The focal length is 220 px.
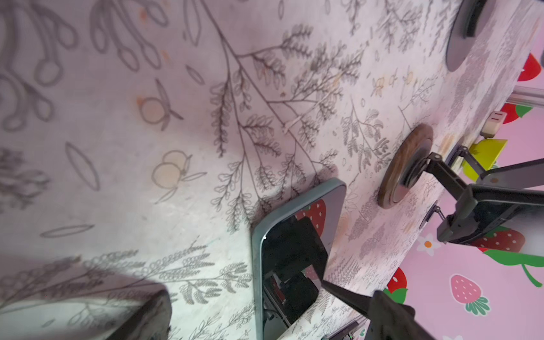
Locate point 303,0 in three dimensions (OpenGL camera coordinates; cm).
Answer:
(1.1, 5.7, -8.0)

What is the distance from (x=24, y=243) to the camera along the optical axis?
0.06 metres

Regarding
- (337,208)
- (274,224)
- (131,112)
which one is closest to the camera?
(131,112)

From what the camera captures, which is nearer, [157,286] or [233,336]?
[157,286]

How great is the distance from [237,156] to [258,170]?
1.4cm

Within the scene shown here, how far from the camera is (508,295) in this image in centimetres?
54.4

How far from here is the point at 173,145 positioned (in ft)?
0.23

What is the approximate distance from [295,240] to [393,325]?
65mm

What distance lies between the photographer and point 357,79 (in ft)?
0.40

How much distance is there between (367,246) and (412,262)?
52.8cm

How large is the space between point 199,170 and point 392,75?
13.6cm

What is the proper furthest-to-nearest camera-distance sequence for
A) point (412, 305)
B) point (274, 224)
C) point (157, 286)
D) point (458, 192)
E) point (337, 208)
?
point (412, 305)
point (458, 192)
point (337, 208)
point (274, 224)
point (157, 286)

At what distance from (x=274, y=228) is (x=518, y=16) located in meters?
0.42

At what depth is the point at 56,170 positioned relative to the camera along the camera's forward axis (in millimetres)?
54

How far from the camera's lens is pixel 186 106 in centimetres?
6.8

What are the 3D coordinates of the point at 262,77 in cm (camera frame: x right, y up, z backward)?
(-0.4, 3.2, -8.1)

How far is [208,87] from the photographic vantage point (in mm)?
70

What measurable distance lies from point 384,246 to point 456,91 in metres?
0.24

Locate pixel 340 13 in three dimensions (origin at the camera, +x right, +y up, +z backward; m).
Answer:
(0.029, 0.062, -0.093)

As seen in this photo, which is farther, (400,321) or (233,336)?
(233,336)

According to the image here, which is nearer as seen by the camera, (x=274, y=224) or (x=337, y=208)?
(x=274, y=224)

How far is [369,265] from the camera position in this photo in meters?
0.35

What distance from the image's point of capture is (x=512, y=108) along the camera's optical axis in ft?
2.17
